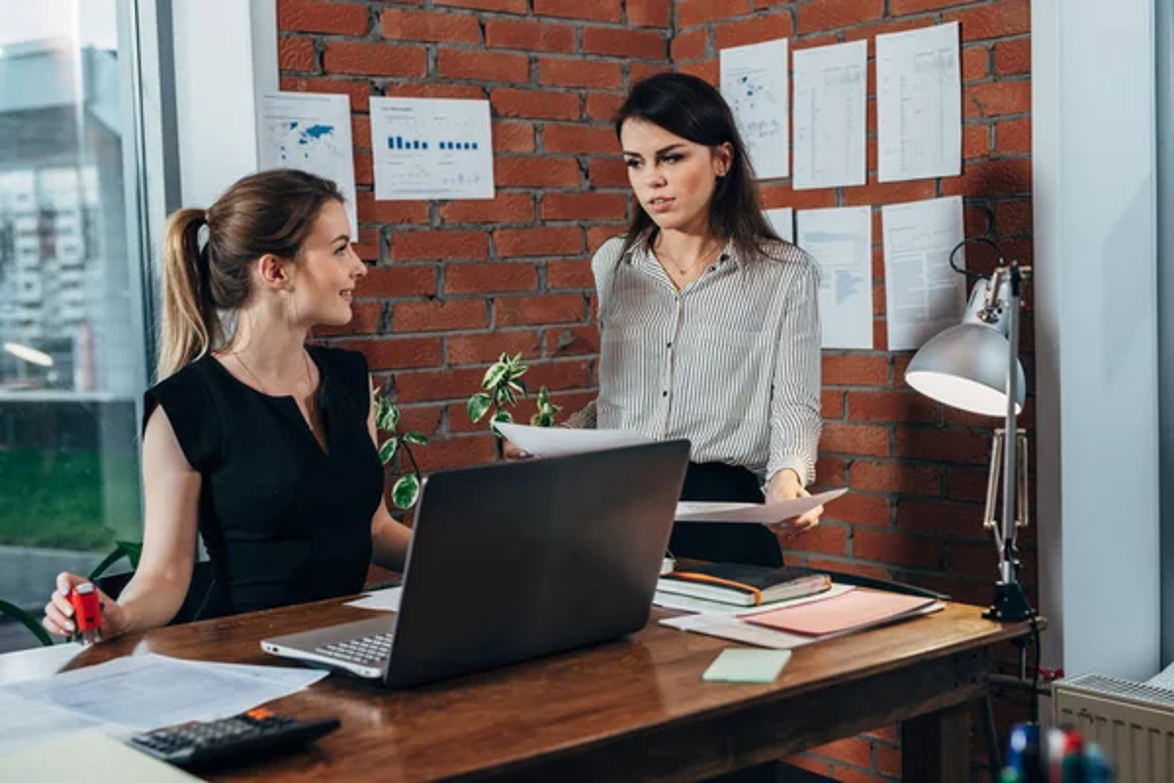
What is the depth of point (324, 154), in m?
3.098
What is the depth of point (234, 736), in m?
1.386
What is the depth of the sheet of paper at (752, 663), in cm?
168.1
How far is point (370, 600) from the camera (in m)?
2.111
